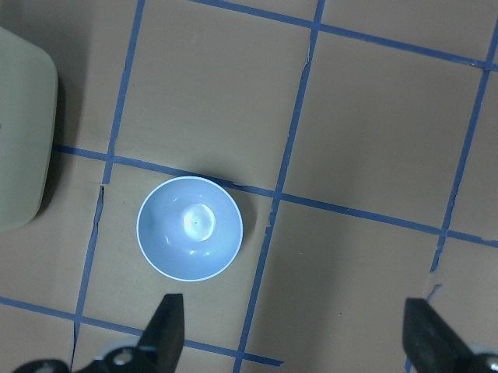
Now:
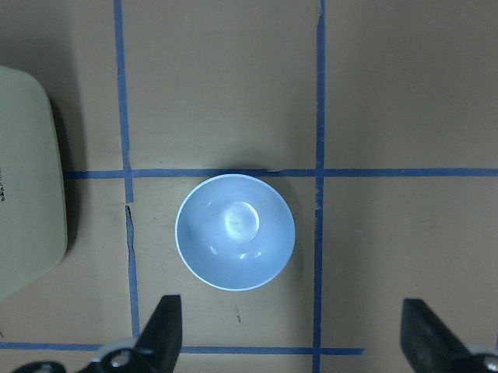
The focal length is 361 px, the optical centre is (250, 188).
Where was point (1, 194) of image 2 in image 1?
out of view
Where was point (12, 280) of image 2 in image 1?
out of view
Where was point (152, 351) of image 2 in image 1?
on the gripper
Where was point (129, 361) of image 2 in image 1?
on the gripper
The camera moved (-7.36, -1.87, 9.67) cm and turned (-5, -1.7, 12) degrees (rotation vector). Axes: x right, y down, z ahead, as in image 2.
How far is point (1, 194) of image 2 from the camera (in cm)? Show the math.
Match in image 1: out of view, so can't triangulate
Depth by eye: about 30.6 cm
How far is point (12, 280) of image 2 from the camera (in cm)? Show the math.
Match in image 1: out of view, so can't triangulate
Depth by eye: about 32.1 cm
